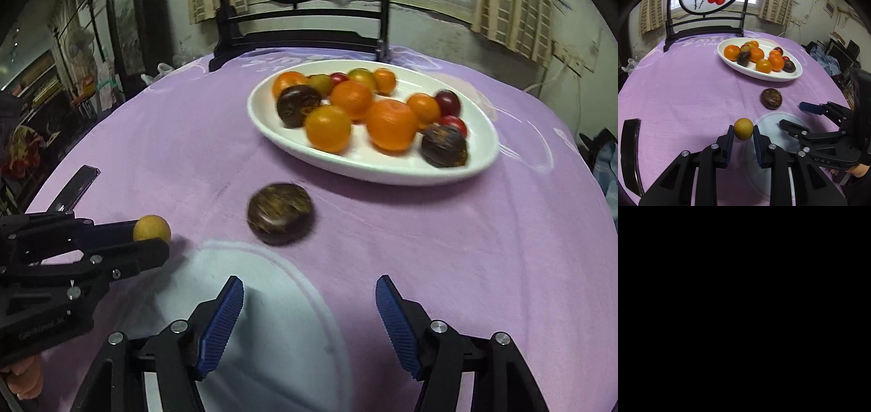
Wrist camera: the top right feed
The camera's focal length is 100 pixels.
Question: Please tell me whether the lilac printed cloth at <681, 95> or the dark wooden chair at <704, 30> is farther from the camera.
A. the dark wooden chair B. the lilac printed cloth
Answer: A.

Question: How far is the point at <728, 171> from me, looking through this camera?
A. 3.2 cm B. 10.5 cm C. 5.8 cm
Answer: B.

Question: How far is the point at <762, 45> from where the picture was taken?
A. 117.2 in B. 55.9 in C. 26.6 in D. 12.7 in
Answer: D.

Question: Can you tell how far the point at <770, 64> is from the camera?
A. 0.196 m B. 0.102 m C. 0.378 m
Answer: A.

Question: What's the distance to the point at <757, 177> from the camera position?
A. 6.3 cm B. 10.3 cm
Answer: B.

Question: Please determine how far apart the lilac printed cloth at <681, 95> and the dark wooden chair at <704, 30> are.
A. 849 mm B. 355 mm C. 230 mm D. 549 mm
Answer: B.

